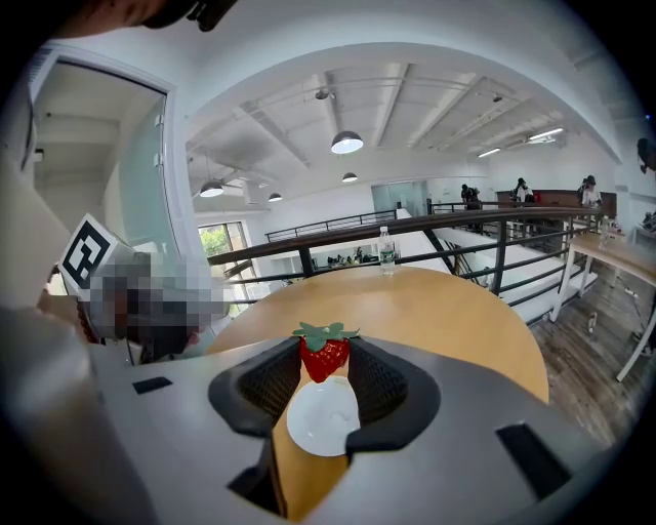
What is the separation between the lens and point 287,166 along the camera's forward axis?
15.800 ft

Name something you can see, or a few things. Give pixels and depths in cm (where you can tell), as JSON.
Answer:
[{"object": "red strawberry", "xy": [325, 358], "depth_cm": 9.8}, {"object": "plate", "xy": [323, 418]}]

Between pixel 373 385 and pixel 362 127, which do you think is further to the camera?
pixel 362 127

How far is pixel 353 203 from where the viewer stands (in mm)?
5604

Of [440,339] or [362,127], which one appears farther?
[362,127]

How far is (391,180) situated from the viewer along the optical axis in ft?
16.811

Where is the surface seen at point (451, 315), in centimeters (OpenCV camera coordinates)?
(36.8, 16.9, 37.2)

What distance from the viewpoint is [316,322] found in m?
0.493

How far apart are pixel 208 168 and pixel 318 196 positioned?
12.245ft

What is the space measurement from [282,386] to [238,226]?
21.188 ft

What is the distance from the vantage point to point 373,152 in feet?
15.569

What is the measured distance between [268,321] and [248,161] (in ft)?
16.178

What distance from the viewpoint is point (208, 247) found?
433.9cm

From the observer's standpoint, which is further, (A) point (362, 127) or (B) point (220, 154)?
(A) point (362, 127)

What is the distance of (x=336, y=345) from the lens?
10.0 centimetres

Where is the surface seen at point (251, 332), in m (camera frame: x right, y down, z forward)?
(-0.266, 0.261, 0.483)

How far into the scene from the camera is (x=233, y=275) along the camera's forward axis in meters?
4.741

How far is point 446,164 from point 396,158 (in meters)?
2.015
